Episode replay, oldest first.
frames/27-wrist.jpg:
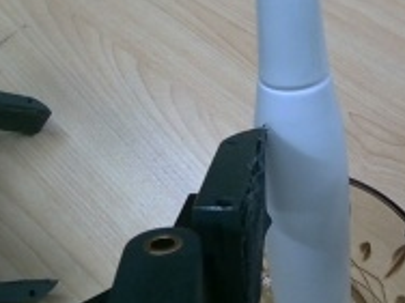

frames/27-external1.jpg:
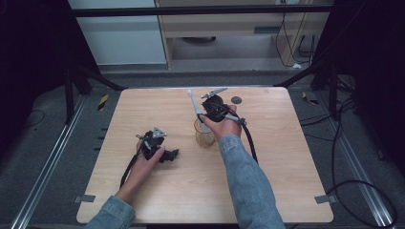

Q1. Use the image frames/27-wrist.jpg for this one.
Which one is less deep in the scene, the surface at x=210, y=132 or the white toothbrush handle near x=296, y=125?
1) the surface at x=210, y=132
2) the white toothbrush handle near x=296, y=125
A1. 2

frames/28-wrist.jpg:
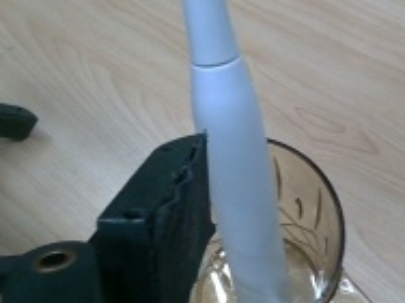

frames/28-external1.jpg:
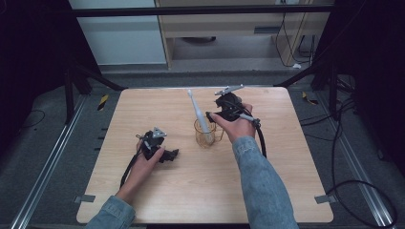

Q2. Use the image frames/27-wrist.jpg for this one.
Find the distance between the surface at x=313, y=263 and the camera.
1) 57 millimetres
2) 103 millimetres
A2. 2

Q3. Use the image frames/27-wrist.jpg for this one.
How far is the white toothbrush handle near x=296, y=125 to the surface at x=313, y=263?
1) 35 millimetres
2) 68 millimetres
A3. 1

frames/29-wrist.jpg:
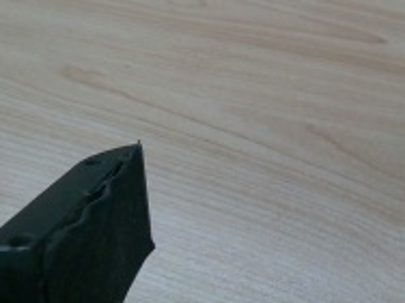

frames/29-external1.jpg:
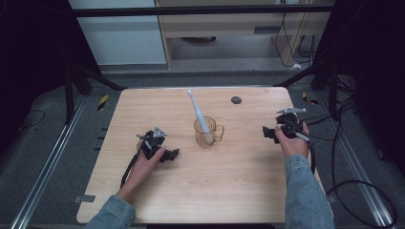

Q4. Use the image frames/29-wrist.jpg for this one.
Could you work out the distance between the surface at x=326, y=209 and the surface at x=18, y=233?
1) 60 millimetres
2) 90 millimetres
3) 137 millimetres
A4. 3

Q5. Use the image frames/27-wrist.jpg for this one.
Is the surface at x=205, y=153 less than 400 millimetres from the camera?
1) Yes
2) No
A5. 1

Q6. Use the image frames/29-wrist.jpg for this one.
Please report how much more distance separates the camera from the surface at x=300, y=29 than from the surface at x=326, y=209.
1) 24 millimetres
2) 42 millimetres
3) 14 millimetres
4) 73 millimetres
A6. 2

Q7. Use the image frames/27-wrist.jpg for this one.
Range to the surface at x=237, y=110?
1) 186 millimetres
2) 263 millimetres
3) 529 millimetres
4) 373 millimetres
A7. 2

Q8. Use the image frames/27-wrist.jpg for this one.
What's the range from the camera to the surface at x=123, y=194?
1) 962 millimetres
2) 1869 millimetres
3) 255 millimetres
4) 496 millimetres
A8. 3

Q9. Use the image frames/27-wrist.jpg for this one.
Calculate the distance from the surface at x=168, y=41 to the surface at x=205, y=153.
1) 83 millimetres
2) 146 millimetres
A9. 1

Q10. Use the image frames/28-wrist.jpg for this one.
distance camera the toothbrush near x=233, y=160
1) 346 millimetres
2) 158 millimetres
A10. 2

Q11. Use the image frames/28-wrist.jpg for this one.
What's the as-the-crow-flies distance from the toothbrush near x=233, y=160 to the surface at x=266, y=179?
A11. 16 millimetres

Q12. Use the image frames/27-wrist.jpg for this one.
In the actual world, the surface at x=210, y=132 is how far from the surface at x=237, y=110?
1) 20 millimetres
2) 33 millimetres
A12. 1

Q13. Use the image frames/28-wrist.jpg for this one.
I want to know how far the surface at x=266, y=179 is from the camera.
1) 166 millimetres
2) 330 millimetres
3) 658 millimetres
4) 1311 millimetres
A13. 1

